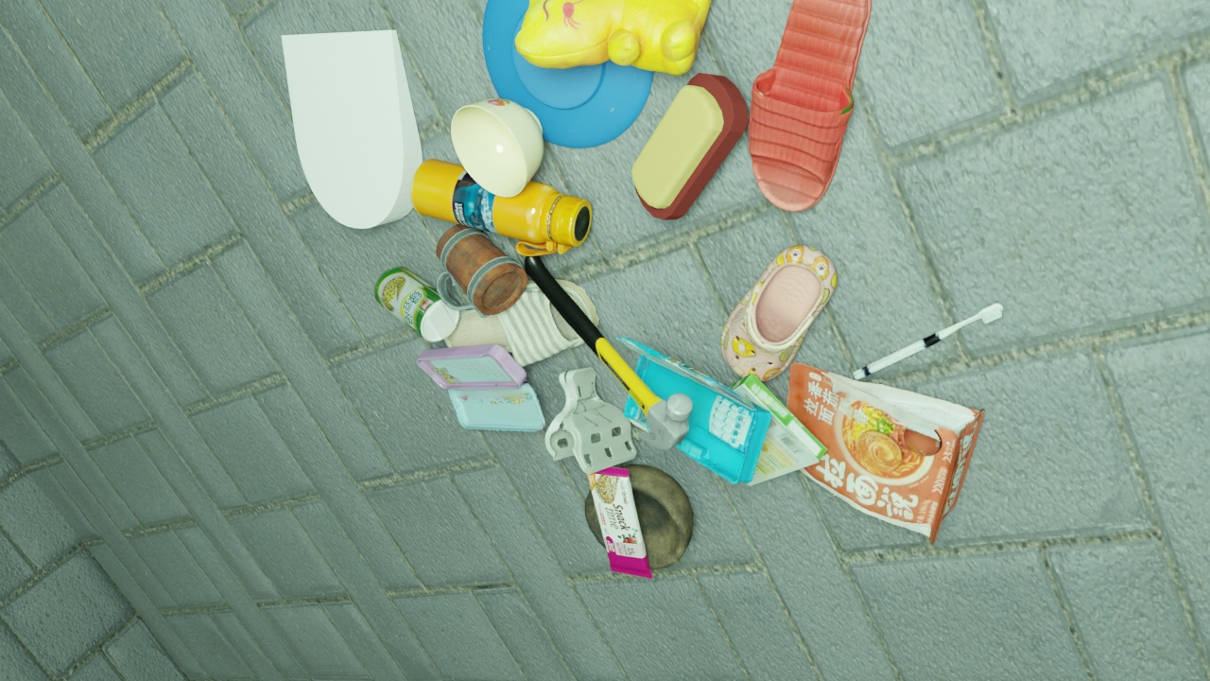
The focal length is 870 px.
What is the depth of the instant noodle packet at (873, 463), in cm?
104.8
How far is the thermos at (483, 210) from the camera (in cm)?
111.4
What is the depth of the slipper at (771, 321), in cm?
101.1
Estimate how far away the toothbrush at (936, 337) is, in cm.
97.2
